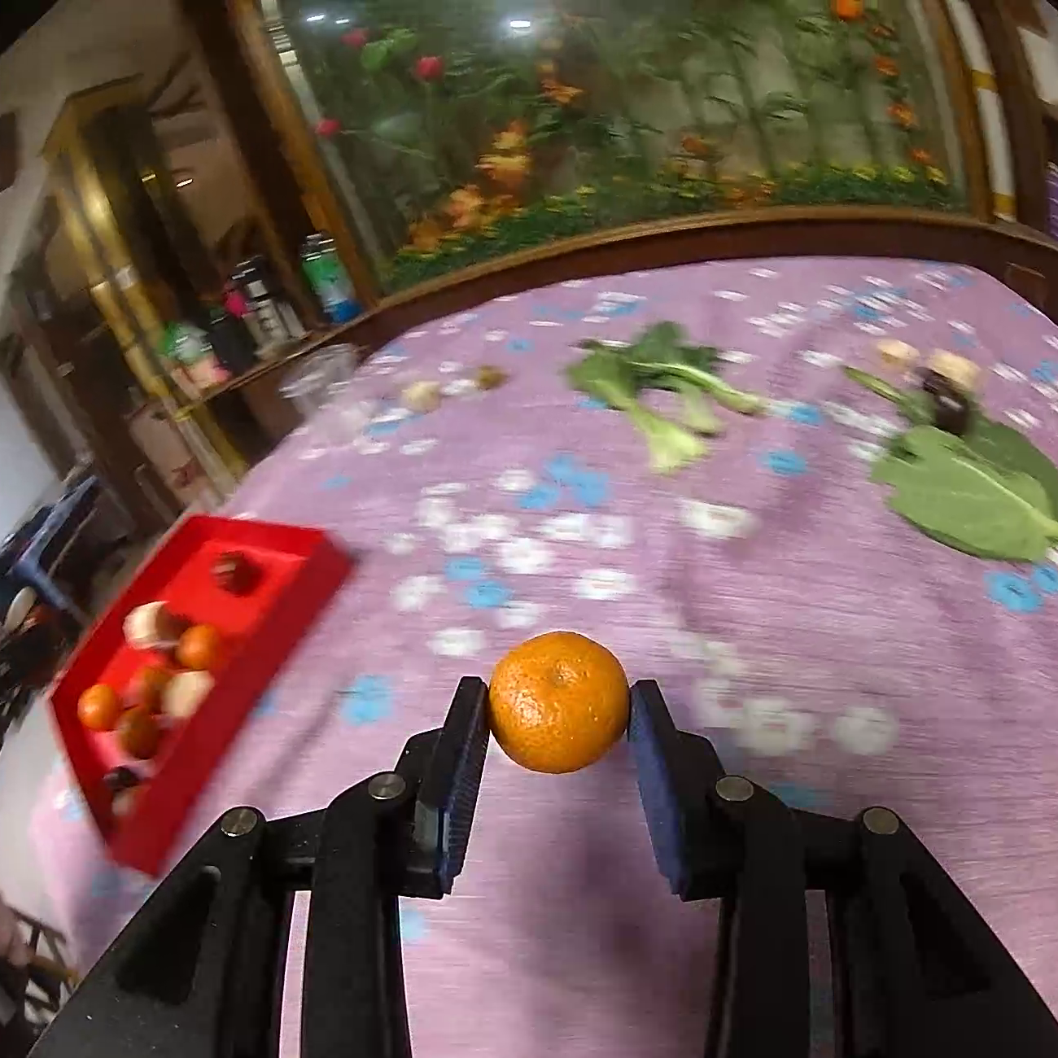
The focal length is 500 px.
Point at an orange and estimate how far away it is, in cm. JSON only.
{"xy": [559, 702], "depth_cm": 10.8}
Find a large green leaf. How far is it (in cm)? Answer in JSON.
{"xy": [977, 489], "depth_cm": 17.1}
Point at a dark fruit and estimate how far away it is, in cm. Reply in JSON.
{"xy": [948, 404], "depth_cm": 20.4}
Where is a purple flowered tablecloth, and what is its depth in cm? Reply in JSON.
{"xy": [724, 587], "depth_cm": 19.2}
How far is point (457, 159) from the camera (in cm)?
101.1
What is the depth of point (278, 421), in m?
1.565
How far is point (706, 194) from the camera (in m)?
0.952
